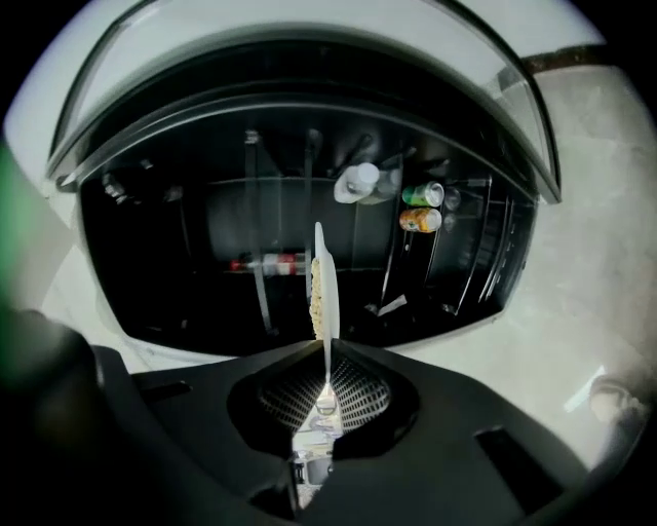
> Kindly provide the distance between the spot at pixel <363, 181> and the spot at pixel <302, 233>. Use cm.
Around 24 cm.
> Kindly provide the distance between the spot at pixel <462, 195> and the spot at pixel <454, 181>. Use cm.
Around 8 cm.
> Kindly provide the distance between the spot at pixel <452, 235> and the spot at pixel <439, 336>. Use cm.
Around 28 cm.
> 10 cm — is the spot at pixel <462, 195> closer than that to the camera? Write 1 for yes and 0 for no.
0
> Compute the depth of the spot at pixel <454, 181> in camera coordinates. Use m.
Depth: 0.29 m.
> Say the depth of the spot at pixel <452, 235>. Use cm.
Estimated at 37 cm.
